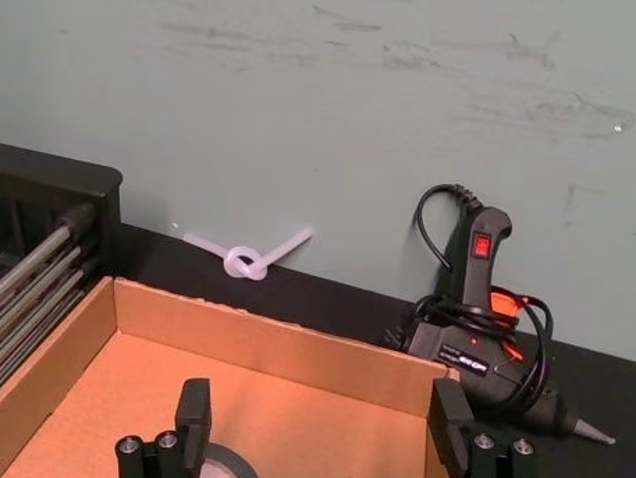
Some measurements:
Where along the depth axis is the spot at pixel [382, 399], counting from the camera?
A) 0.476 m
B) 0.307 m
B
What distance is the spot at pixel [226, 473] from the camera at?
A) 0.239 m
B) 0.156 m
A
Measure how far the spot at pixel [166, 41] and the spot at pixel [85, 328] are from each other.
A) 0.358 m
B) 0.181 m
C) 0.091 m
B
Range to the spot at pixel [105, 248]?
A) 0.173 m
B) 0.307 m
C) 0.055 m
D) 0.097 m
B
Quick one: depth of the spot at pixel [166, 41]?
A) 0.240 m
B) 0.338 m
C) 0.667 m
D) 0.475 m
B
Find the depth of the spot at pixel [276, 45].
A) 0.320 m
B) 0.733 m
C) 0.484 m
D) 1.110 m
A
